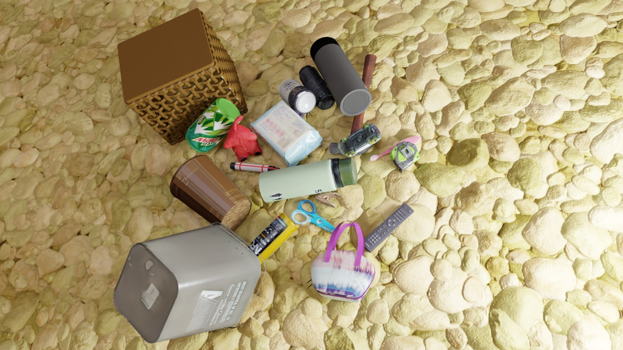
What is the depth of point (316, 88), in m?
1.167
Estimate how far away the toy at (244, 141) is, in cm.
115.5
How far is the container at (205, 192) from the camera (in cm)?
109.4
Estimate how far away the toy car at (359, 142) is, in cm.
106.9
